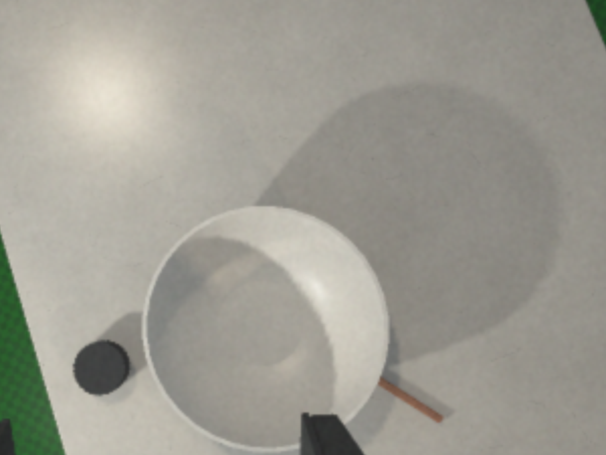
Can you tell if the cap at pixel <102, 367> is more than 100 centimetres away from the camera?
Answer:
no
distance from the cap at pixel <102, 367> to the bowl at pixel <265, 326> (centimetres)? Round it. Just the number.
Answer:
13
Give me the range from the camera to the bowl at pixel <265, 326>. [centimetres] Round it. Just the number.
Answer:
45
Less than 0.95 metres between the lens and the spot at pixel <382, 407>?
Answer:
yes
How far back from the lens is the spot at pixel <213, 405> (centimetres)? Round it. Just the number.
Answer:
41
